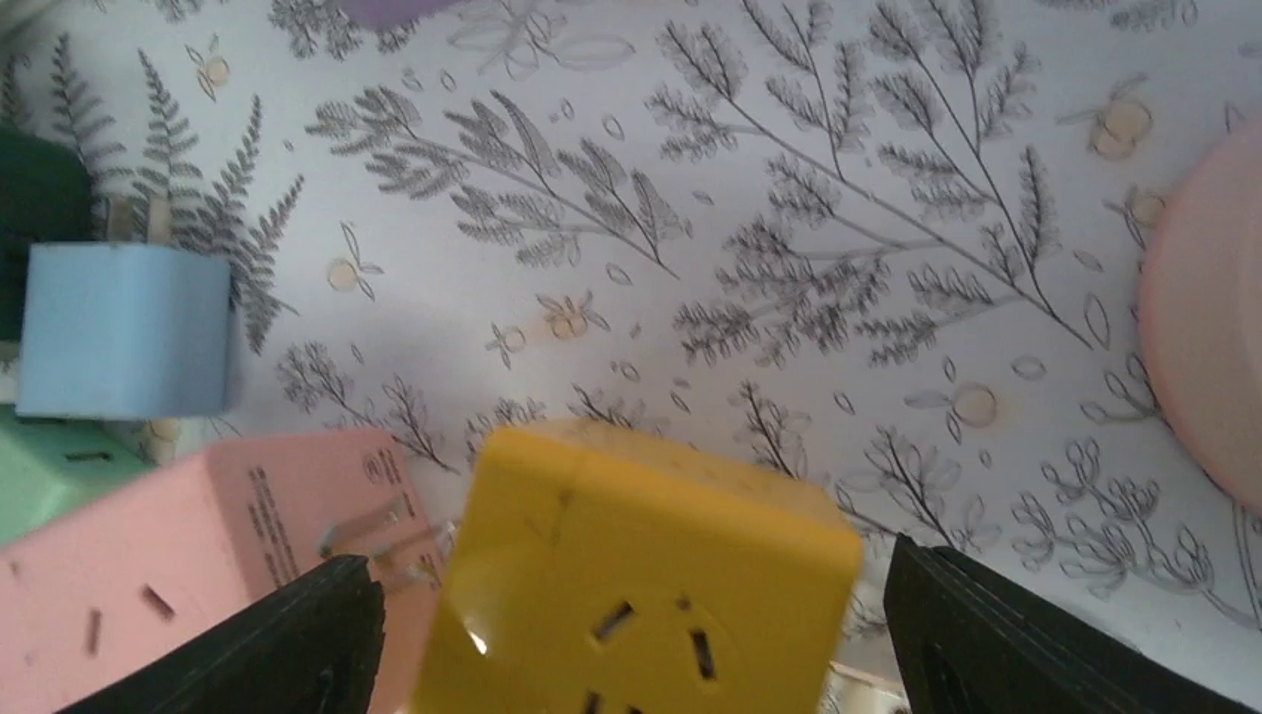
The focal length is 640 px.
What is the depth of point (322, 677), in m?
0.082
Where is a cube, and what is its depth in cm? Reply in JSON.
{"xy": [124, 327], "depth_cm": 15.1}
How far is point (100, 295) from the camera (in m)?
0.151
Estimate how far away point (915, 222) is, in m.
0.144
